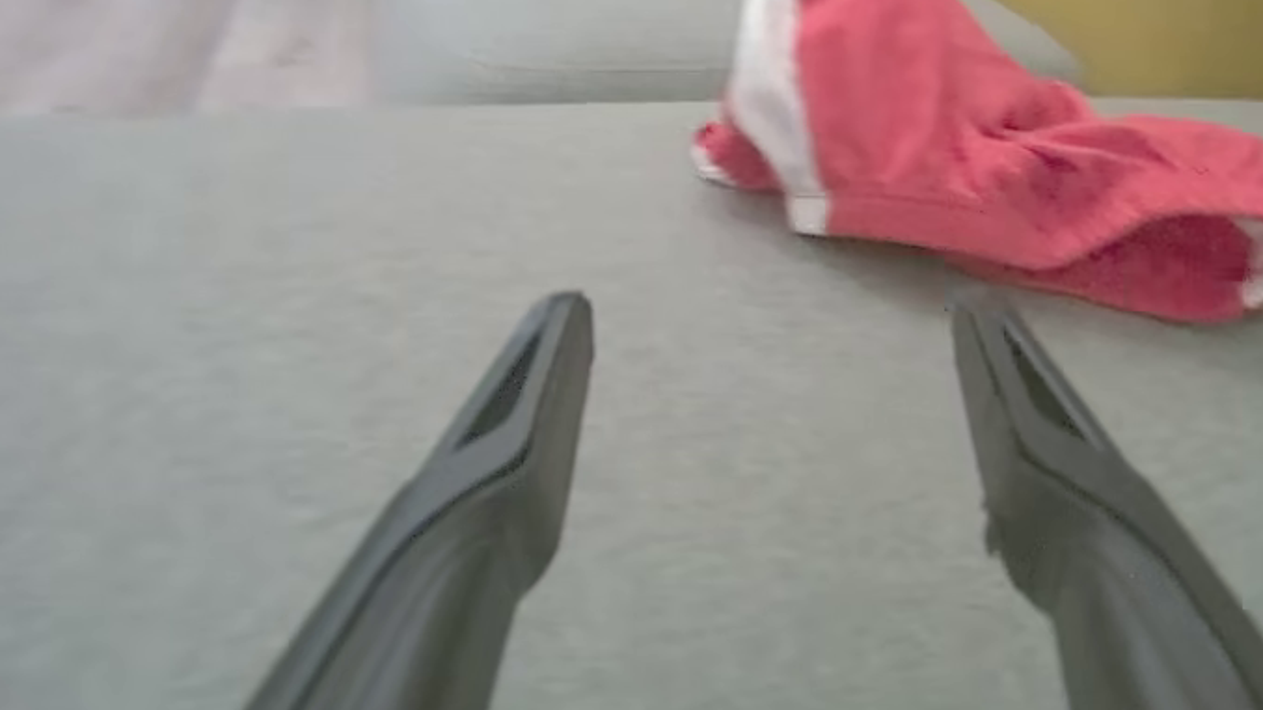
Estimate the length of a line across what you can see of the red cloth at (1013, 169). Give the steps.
Real size ≈ 19.5 cm
Endpoints: (744, 9), (1250, 310)
Size in pixels = sqrt((1250 - 744)^2 + (310 - 9)^2) = 589 px
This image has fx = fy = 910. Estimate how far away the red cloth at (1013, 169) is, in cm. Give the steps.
Distance from the camera = focal length * real size / size in pixels = 910 * 19.5 / 589 = 30.1 cm
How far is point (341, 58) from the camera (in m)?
1.46
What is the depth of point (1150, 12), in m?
0.79
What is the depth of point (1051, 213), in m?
0.29
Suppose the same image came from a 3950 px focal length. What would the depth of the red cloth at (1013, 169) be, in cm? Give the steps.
Distance from the camera = focal length * real size / size in pixels = 3950 * 19.5 / 589 = 130.8 cm
